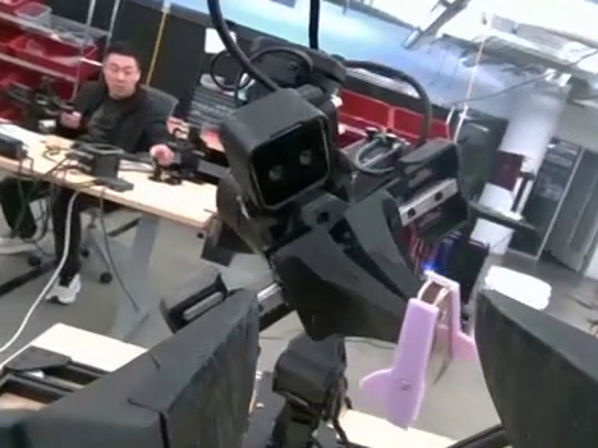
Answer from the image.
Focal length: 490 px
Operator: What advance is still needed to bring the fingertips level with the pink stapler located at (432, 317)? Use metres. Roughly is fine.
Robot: 0.04m
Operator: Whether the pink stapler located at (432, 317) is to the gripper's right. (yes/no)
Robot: yes
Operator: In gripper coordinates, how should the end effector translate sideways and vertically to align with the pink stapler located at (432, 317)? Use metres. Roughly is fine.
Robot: 0.02m to the right and 0.03m down
